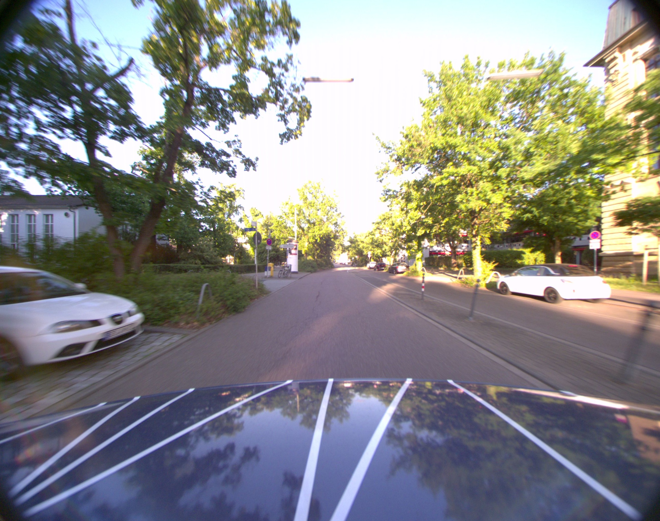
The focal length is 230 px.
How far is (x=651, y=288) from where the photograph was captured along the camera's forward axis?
36.4 ft

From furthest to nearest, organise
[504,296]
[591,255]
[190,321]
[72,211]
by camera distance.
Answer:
[591,255] → [72,211] → [504,296] → [190,321]

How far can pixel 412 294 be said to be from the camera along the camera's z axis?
444 inches

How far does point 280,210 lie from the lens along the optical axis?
3786 centimetres

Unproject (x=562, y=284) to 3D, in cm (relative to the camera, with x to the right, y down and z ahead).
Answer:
(820, 77, 823)

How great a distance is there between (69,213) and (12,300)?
92.7 feet

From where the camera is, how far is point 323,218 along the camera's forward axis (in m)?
38.4

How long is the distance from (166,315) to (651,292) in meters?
19.5

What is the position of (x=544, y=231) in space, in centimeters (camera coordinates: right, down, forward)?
(1511, -224, 1641)

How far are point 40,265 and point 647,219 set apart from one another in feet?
76.5

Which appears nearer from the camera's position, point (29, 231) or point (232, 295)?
point (232, 295)

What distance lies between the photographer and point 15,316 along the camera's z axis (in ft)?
10.5

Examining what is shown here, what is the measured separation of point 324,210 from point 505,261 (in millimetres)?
25044

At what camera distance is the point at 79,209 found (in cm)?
2321

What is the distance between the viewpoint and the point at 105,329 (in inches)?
143

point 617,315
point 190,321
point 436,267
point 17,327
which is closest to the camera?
point 17,327

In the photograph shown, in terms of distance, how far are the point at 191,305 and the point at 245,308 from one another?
1.48 meters

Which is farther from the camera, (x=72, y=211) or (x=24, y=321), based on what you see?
(x=72, y=211)

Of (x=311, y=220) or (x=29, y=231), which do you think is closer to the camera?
(x=29, y=231)

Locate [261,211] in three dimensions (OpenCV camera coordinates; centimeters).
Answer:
(-2183, -1636, 7288)

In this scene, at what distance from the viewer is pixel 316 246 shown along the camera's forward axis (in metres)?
49.5

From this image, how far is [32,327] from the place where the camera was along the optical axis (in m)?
3.08

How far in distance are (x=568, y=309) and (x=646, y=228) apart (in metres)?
8.65
